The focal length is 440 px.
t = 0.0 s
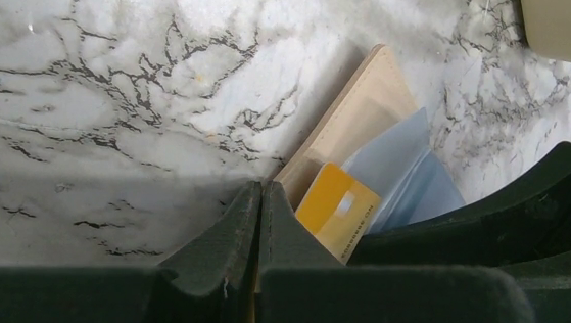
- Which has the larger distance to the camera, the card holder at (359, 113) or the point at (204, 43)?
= card holder at (359, 113)
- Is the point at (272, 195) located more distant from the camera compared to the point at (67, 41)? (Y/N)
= Y
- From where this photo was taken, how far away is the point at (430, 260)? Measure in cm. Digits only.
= 19.3
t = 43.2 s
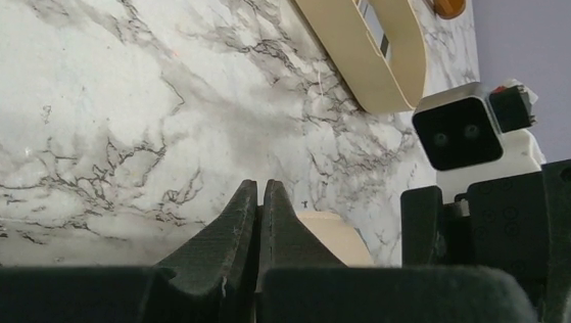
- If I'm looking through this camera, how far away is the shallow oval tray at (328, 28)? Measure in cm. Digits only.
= 31.8
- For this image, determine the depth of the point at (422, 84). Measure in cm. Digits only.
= 39.8
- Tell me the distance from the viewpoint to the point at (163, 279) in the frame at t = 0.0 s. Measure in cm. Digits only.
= 3.6
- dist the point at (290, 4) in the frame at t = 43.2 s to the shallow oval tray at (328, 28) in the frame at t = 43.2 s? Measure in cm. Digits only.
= 3.2
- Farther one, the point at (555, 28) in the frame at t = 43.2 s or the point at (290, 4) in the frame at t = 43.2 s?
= point at (555, 28) in the frame at t = 43.2 s
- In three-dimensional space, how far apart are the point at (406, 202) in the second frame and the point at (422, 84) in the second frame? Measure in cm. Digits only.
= 18.9
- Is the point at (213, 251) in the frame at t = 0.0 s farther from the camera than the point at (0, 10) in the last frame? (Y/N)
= N
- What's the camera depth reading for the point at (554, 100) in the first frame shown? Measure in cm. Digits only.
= 35.6
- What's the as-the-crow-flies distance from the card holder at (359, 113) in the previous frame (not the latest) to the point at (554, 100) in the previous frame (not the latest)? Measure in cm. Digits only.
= 26.4
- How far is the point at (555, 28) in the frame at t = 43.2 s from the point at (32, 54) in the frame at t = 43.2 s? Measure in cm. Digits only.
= 88.1
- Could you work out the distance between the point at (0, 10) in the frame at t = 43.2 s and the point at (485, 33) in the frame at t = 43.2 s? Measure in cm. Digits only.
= 88.7
